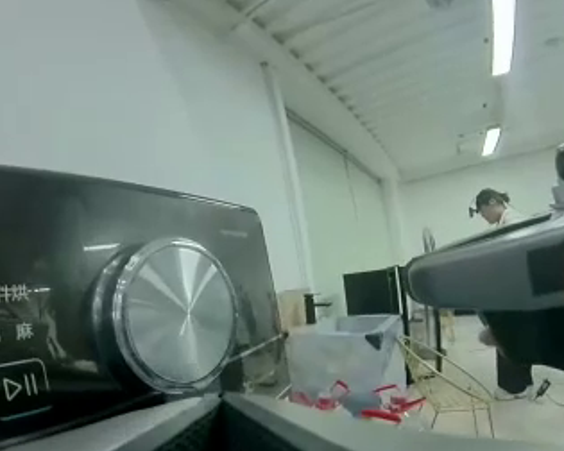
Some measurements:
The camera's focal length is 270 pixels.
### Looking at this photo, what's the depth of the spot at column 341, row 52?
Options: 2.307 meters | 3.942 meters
2.307 meters

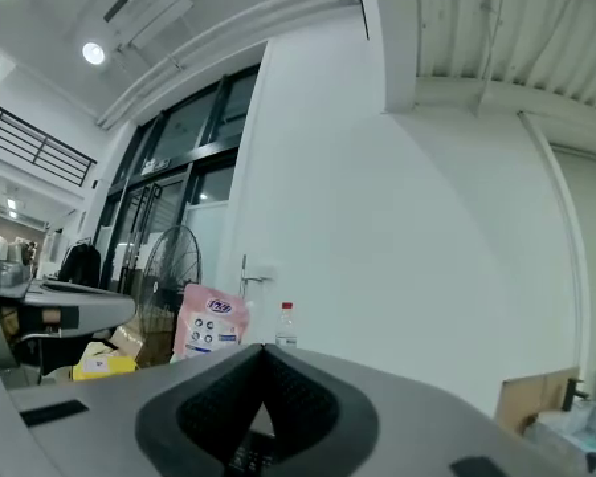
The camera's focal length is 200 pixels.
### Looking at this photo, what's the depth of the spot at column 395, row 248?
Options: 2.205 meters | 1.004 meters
1.004 meters

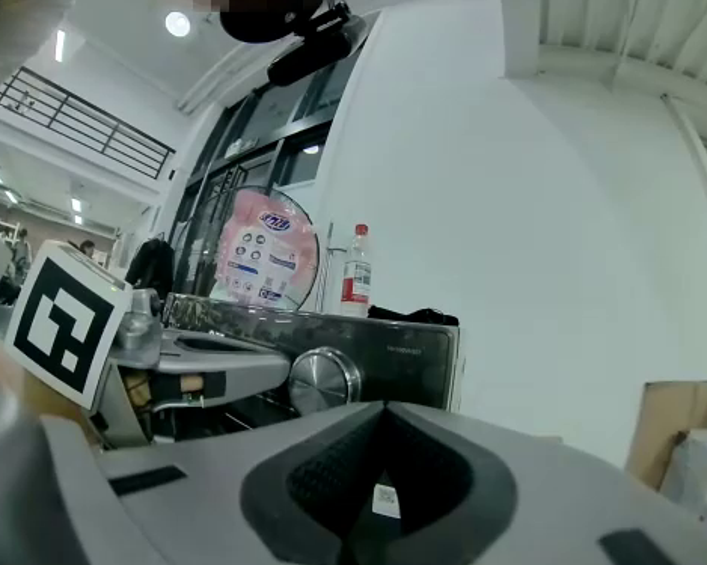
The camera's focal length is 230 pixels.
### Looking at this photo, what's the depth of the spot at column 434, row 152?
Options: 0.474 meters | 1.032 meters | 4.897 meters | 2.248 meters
1.032 meters

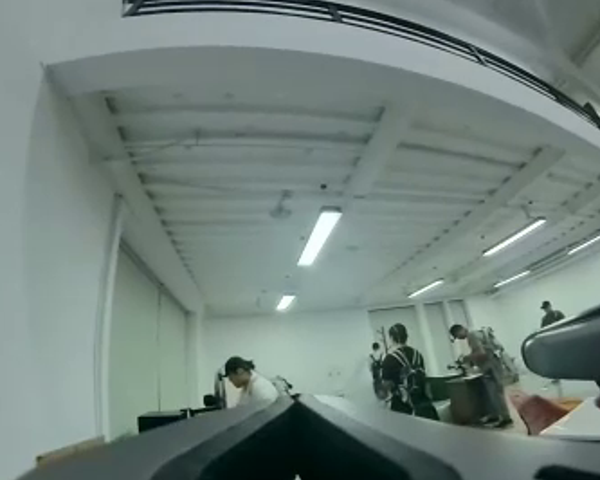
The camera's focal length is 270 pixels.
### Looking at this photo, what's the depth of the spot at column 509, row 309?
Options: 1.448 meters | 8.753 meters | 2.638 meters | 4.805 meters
4.805 meters

